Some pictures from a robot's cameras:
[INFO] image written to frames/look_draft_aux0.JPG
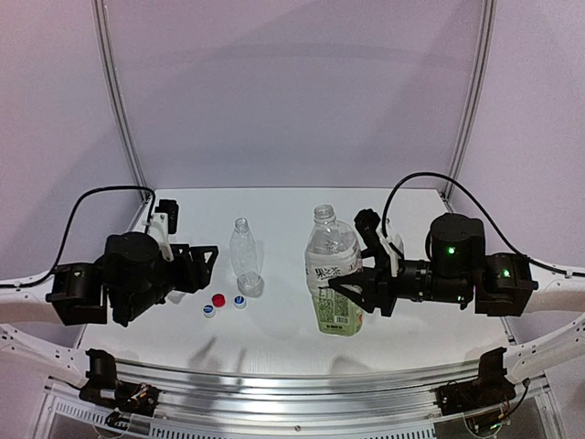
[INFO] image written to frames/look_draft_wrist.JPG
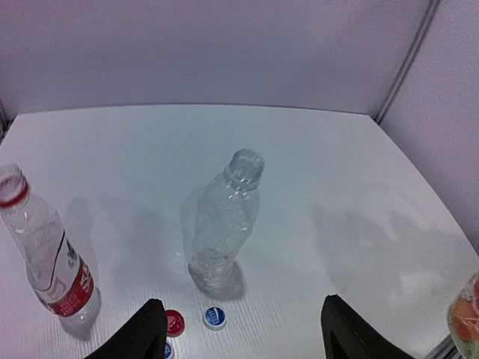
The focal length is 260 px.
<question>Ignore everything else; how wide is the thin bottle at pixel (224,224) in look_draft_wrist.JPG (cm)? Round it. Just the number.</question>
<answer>6</answer>
